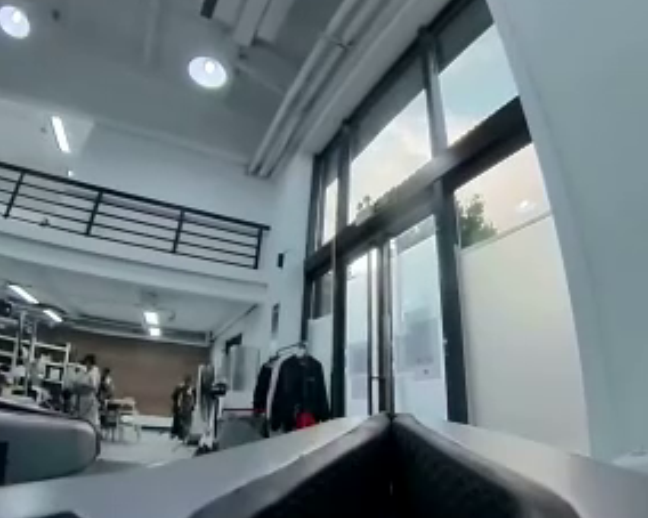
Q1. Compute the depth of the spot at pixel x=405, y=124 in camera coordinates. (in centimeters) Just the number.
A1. 334

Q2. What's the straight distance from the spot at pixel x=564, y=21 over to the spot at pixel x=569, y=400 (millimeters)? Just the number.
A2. 1943

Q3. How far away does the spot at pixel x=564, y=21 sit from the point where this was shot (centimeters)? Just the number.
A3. 127

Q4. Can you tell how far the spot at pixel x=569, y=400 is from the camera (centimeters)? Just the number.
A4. 133

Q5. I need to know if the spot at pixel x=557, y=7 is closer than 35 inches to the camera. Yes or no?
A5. No

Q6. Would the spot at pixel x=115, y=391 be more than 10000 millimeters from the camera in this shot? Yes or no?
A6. No

